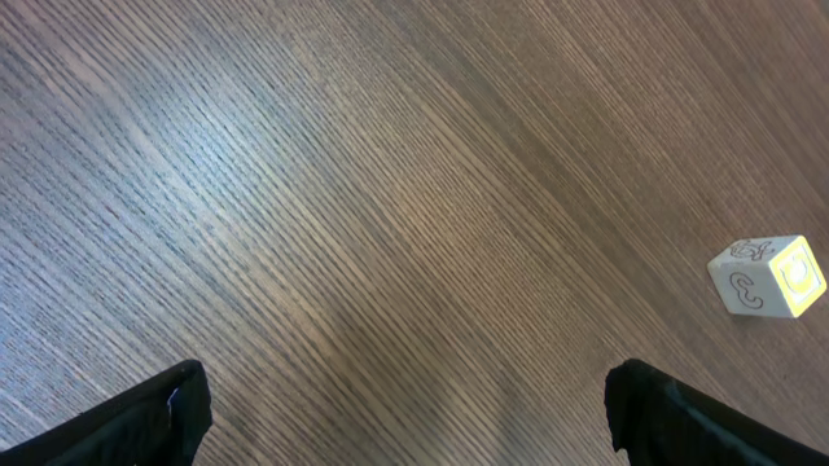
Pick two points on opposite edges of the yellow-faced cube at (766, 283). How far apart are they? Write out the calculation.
Physical span ≈ 3.8 cm
Opposite edges: (763, 238), (769, 316)
Span in pixels = √((769 - 763)² + (316 - 238)²) = 78 px
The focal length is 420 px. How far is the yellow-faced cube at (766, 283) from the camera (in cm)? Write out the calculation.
Depth = focal length × physical span / span in pixels = 420 × 3.8 / 78 = 20.5 cm
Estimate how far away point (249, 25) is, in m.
0.17
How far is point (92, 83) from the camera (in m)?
0.15
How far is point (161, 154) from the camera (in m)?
0.15
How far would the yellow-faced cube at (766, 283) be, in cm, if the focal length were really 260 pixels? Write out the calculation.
Depth = focal length × physical span / span in pixels = 260 × 3.8 / 78 = 12.7 cm
